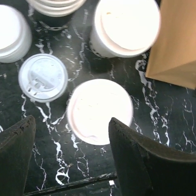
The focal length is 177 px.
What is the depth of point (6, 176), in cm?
8.7
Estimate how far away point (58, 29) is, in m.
0.318
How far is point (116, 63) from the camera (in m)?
0.346
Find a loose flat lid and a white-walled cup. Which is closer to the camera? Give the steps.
Loose flat lid: at (42, 78), depth: about 31.7 cm
White-walled cup: at (124, 26), depth: about 22.2 cm
Comparison: 22.2 < 31.7
Closer: white-walled cup
